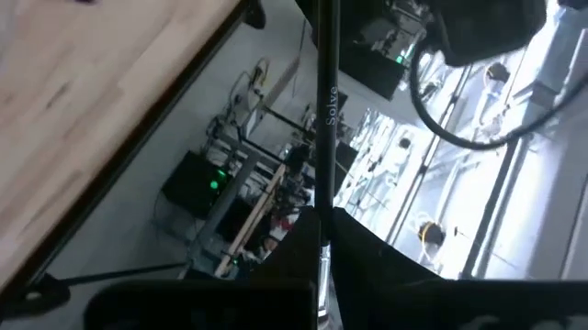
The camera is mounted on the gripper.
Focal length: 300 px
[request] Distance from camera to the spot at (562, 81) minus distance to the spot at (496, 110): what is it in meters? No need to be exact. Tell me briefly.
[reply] -0.5 m.
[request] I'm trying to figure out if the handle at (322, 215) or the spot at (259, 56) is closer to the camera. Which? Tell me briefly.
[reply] The handle at (322, 215), it seems.
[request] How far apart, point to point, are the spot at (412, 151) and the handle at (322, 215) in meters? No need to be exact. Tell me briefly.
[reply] About 4.4 m, straight-line.
